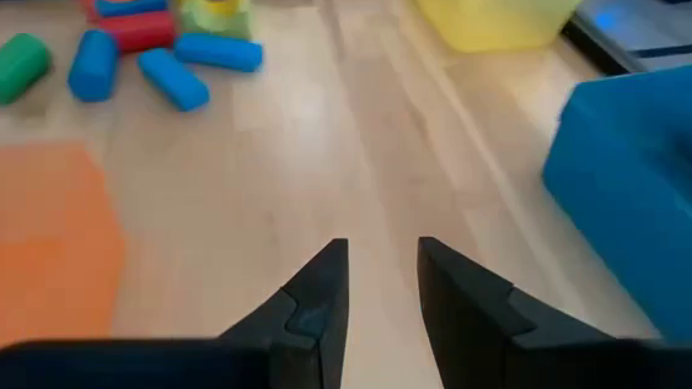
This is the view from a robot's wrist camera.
1. Relative to the orange bin near 36,244, is the camera's pointing error a rightward one?
yes
2. If someone blew on the yellow bin near 492,11 from the side facing the middle of the photo, which way would it drift in the image, left or right?
right
